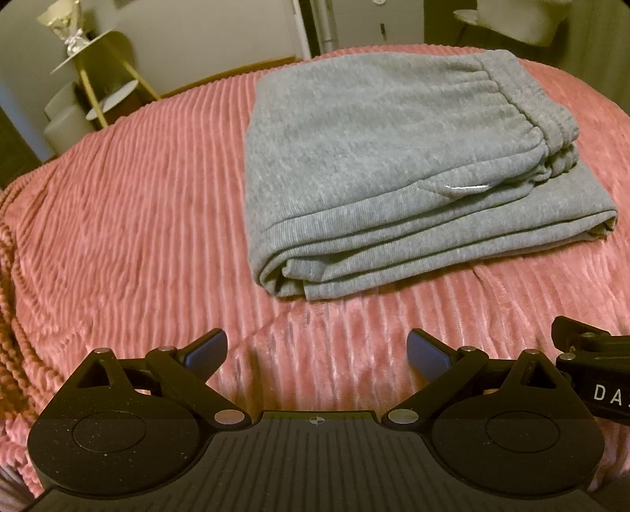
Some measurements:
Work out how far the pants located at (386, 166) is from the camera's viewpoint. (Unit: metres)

0.163 m

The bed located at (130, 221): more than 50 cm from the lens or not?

no

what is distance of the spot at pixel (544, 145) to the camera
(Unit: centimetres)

15.7 cm

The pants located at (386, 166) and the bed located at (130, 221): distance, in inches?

10.3 in

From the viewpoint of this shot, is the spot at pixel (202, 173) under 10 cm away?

no

